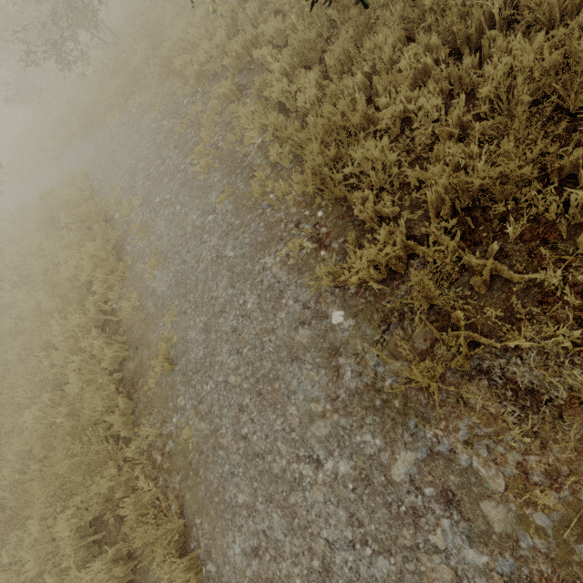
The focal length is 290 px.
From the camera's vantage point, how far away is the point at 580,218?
224 centimetres

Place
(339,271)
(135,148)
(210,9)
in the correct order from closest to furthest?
(339,271) < (210,9) < (135,148)

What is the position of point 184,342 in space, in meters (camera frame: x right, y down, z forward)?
(-1.61, 0.76, 4.38)

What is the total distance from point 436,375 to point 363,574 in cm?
164

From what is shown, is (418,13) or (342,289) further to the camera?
(418,13)

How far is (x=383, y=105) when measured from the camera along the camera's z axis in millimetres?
3518

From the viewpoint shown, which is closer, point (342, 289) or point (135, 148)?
point (342, 289)

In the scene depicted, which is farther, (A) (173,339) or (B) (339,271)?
(A) (173,339)

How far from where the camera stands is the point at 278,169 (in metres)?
4.57

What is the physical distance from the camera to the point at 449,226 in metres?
2.59

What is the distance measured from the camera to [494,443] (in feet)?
6.93

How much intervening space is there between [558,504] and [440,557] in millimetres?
860

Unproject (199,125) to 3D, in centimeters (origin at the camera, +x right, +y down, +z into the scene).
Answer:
(-213, -384, 673)

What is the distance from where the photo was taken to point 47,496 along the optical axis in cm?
427

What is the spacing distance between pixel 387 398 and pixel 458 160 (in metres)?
2.34

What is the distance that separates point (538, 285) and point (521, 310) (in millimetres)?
233

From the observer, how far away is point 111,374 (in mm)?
5160

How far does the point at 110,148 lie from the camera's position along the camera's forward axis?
394 inches

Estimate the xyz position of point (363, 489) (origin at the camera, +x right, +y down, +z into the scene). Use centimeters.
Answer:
(60, 167, 246)

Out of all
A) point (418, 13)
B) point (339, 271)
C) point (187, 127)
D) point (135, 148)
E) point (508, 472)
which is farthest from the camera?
point (135, 148)

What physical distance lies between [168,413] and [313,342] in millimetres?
2422

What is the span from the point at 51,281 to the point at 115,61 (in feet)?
31.6

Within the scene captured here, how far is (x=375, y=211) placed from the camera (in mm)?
3223
